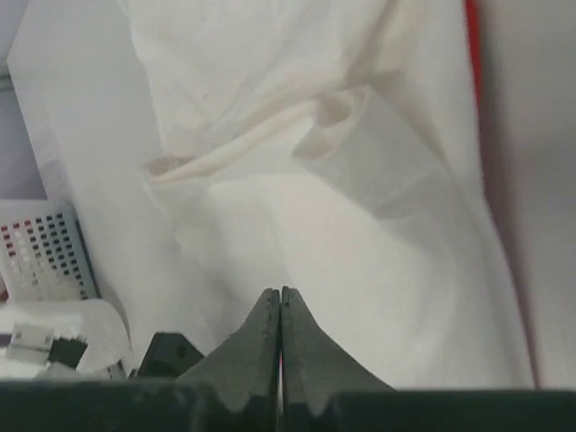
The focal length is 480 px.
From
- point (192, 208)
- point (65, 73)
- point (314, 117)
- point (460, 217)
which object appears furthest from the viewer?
point (65, 73)

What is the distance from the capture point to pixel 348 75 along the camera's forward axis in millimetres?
202

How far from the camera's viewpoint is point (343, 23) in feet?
0.625

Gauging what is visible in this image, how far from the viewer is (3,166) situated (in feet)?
2.585

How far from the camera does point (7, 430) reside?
0.030m

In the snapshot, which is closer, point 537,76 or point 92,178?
point 537,76

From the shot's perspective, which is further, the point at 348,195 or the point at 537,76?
the point at 348,195

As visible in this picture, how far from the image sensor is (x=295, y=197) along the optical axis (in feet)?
0.809

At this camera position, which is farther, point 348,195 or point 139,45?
point 139,45

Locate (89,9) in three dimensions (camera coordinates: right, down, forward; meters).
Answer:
(-0.174, -0.181, 0.425)

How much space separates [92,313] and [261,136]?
418 millimetres

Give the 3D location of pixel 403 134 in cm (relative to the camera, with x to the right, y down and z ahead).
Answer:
(4.6, -3.2, 19.2)

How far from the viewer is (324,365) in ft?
0.278

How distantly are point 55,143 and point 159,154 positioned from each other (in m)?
0.316

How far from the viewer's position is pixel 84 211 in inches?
23.60

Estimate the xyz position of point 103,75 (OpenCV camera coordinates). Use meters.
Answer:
(-0.169, -0.128, 0.439)

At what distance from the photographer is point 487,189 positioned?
0.178 metres

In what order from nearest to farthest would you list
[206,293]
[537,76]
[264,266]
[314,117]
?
1. [537,76]
2. [314,117]
3. [264,266]
4. [206,293]

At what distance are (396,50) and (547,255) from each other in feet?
0.310

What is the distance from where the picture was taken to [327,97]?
0.208 metres

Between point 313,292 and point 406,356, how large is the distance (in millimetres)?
63

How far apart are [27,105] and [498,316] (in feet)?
2.367

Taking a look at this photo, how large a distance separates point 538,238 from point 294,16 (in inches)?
5.65
